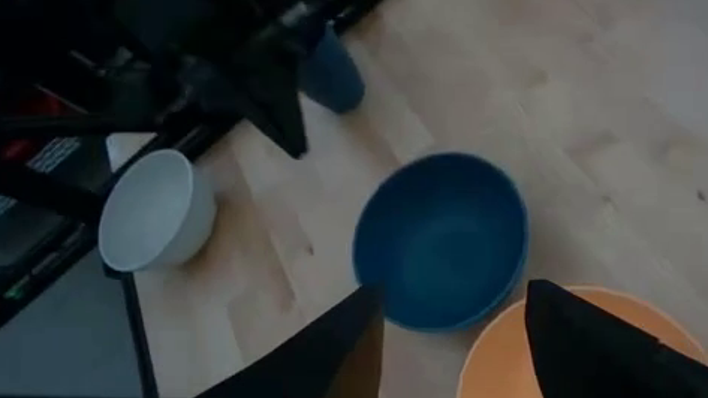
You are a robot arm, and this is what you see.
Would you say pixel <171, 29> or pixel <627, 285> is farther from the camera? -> pixel <627, 285>
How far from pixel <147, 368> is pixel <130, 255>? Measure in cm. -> 13.7
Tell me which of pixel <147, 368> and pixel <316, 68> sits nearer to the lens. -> pixel <316, 68>
